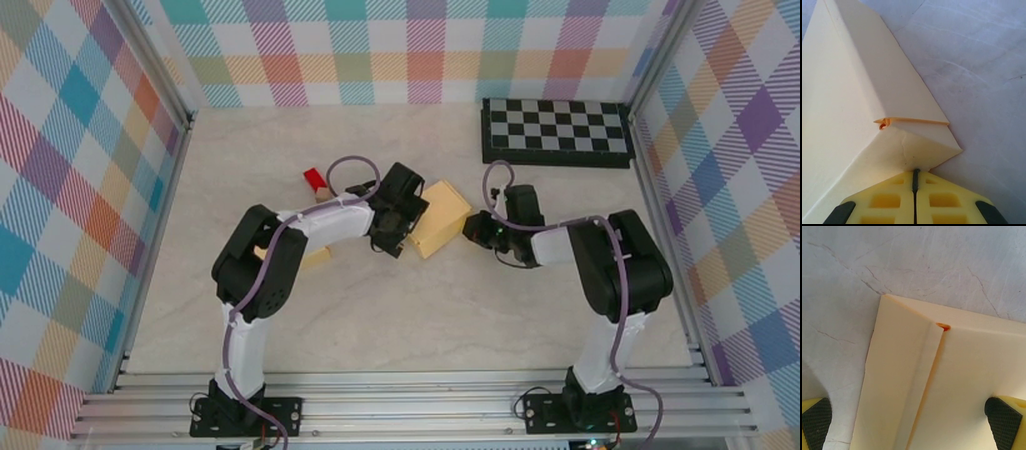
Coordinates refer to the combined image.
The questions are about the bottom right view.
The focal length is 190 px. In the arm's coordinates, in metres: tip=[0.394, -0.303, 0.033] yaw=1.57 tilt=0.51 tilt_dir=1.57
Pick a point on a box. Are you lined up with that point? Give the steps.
Box: pixel (967, 377)
Going straight down, the gripper lands at: (907, 406)
Gap right in the image ≈ 0.018 m
Gap up in the image ≈ 0.022 m
Image right, in the arm's axes = (cos(yaw), sin(yaw)) = (cos(1.57), sin(1.57)) = (0.001, 1.000)
Image up, in the arm's axes = (-sin(yaw), cos(yaw)) = (-1.000, 0.001)
Move = gap right × image right + gap up × image up = 0.018 × (0.001, 1.000) + 0.022 × (-1.000, 0.001) = (-0.022, 0.018) m
Target = tip + move = (0.394, -0.303) + (-0.022, 0.018) = (0.372, -0.285) m
Length of the move = √((-0.022)² + 0.018²) = 0.028 m
Lined up (within 0.02 m)? 0.028 ≥ 0.02, so no
